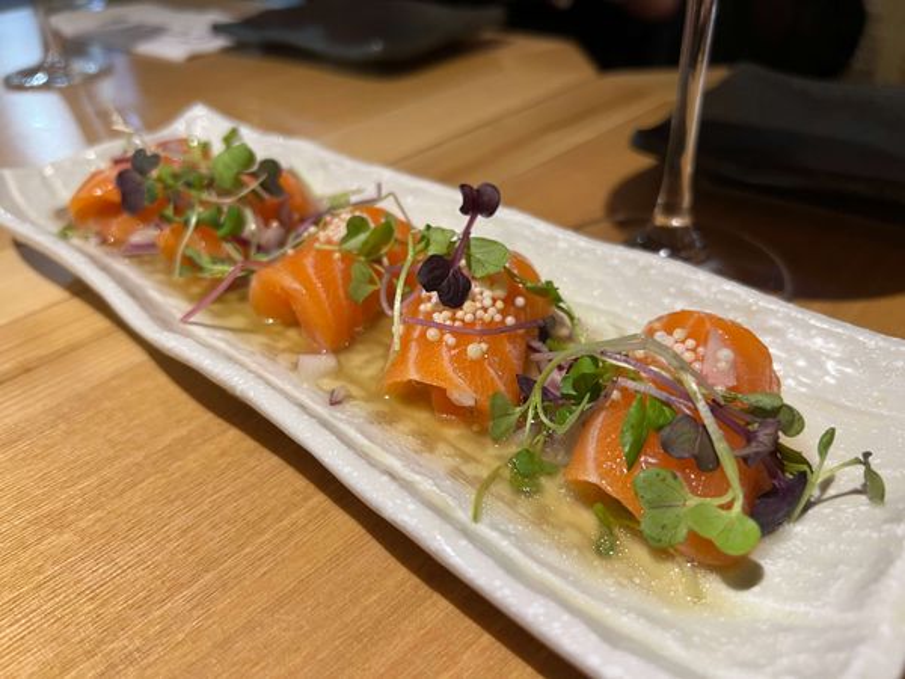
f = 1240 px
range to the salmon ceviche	11 inches.
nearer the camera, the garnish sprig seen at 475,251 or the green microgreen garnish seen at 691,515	The green microgreen garnish.
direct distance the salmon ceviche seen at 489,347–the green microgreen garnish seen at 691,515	3 inches.
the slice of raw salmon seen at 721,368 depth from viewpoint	10 inches.
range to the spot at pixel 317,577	10 inches.
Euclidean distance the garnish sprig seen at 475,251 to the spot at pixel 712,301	2 inches.
